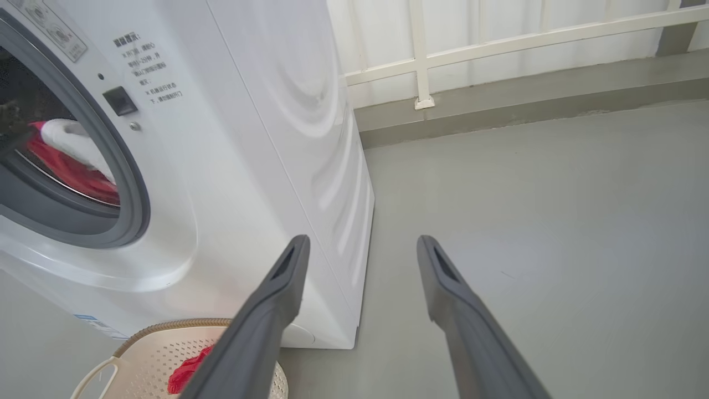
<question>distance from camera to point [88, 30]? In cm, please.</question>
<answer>17.9</answer>
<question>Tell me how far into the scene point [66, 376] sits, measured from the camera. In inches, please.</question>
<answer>24.9</answer>
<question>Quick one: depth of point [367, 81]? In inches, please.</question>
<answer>43.5</answer>
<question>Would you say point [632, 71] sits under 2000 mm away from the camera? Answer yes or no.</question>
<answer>Yes.</answer>
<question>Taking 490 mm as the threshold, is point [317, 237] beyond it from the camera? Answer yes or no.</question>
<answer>No.</answer>
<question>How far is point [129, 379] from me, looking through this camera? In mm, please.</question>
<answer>459</answer>
